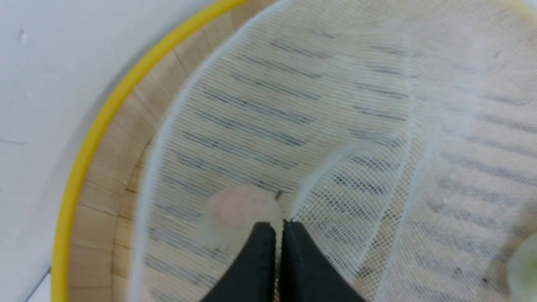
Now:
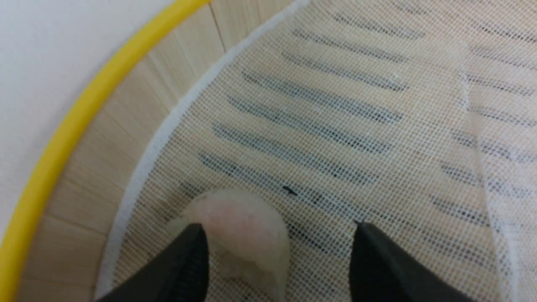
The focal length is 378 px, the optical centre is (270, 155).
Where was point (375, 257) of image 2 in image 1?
on the gripper
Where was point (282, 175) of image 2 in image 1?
[235, 165]
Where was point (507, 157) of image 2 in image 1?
[384, 143]
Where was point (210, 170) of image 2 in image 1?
[185, 165]
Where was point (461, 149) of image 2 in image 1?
[354, 140]
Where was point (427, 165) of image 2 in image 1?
[332, 152]
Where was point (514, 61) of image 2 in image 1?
[393, 74]
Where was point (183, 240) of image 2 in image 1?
on the gripper
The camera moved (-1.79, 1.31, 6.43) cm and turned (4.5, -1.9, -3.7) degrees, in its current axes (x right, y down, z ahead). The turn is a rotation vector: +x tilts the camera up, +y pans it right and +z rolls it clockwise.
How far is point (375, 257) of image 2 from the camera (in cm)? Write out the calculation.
Same point in image 1: it moves with the camera, so can't triangulate
Depth by eye ≈ 9.3 cm
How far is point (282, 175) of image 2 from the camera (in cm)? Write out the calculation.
Same point in image 1: (235, 165)
Lens distortion: small
With the camera's turn undone = (235, 165) rotated by (-4.5, 1.9, 3.7) degrees = (246, 193)
Parallax in x = 246 - 282 = -36 px
Pixels from centre = 246 - 270 = -24 px
Depth = (focal length · move right - pixels from centre · move ahead) / parallax = (378 · (-1.79) - (-24) · 6.43) / (-36) = (-676.62 - (-154.32)) / (-36) = -522.3 / (-36) = 14.5 cm
